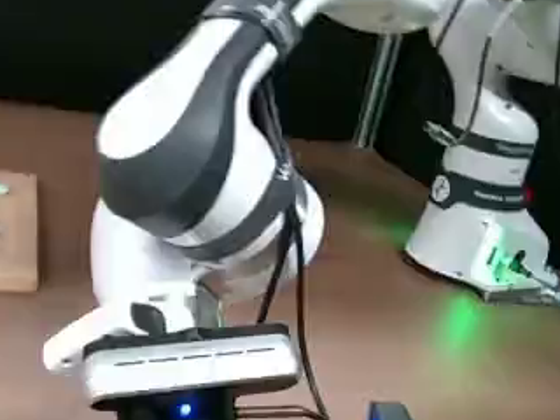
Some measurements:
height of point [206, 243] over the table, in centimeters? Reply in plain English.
It's 19 cm up.
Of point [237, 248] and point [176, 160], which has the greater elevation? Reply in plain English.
It's point [176, 160].
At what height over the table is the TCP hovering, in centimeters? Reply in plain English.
I'd estimate 27 cm.
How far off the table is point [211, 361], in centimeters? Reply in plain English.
It's 16 cm up.
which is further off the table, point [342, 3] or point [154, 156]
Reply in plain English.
It's point [342, 3].
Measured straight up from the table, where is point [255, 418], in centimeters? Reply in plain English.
Its height is 0 cm.
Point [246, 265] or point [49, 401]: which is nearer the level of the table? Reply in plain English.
Point [49, 401] is lower.
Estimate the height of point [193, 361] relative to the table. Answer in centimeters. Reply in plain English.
Its height is 16 cm.
